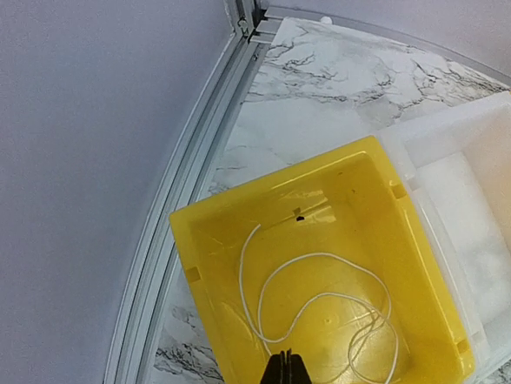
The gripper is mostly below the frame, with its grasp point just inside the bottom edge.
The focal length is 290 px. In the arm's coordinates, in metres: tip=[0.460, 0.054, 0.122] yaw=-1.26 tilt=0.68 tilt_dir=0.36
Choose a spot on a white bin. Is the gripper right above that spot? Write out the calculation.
White bin: pixel (475, 171)
Spot straight below the gripper: (293, 326)
Offset right in the image ≈ 0.163 m
Offset up in the image ≈ 0.116 m
Image right, in the arm's axes = (cos(yaw), sin(yaw)) = (cos(-1.26), sin(-1.26)) = (0.306, -0.952)
Image up, in the arm's axes = (-sin(yaw), cos(yaw)) = (0.952, 0.306)
Move = offset right × image right + offset up × image up = 0.163 × (0.306, -0.952) + 0.116 × (0.952, 0.306) = (0.160, -0.120) m
New position = tip + move = (0.460, 0.054) + (0.160, -0.120) = (0.620, -0.066) m
Length of the move = √(0.160² + (-0.120)²) = 0.200 m
Lined up (within 0.02 m)? 0.200 ≥ 0.02, so no
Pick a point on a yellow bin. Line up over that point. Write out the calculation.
Yellow bin: pixel (341, 203)
Spot straight below the gripper: (293, 326)
Offset right in the image ≈ 0.038 m
Offset up in the image ≈ 0.090 m
Image right, in the arm's axes = (cos(yaw), sin(yaw)) = (cos(-1.26), sin(-1.26)) = (0.306, -0.952)
Image up, in the arm's axes = (-sin(yaw), cos(yaw)) = (0.952, 0.306)
Move = offset right × image right + offset up × image up = 0.038 × (0.306, -0.952) + 0.090 × (0.952, 0.306) = (0.097, -0.009) m
New position = tip + move = (0.460, 0.054) + (0.097, -0.009) = (0.557, 0.045) m
Length of the move = √(0.097² + (-0.009)²) = 0.097 m
Lined up before the move (within 0.02 m)? 0.097 ≥ 0.02, so no
